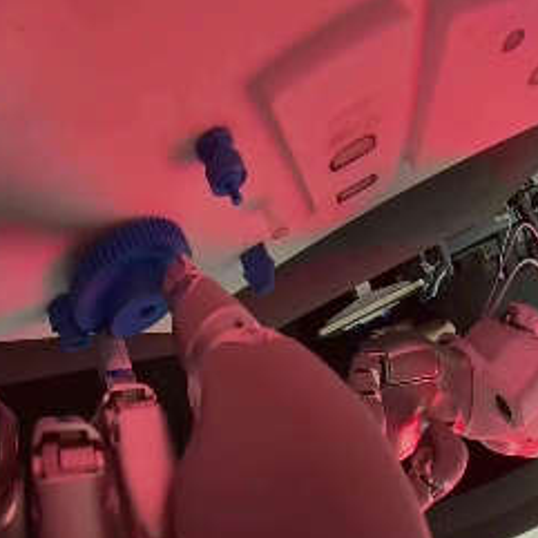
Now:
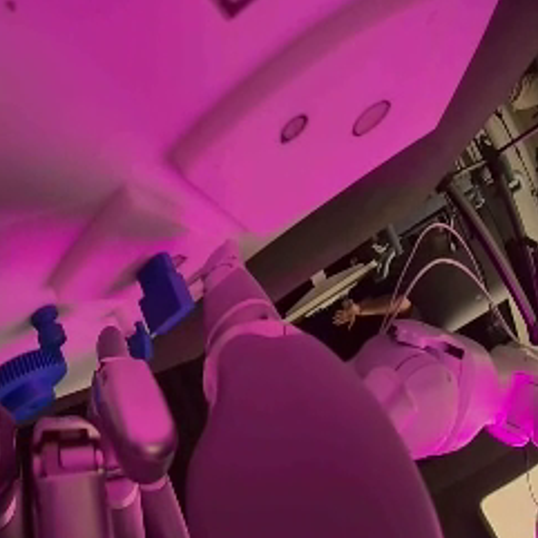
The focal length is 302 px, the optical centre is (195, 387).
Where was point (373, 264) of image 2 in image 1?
[420, 283]
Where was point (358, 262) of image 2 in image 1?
[404, 279]
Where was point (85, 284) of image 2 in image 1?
[303, 104]
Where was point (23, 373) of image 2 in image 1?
[151, 235]
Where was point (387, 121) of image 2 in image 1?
out of view
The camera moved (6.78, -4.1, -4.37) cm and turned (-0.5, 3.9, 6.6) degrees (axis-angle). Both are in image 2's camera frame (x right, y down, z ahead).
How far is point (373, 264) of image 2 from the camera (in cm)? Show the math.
Match in image 1: (420, 283)
Lens distortion: too large to triangulate
Depth ≈ 123.0 cm
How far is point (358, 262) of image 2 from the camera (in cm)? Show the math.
Match in image 1: (404, 279)
Lens distortion: too large to triangulate
Depth ≈ 130.9 cm
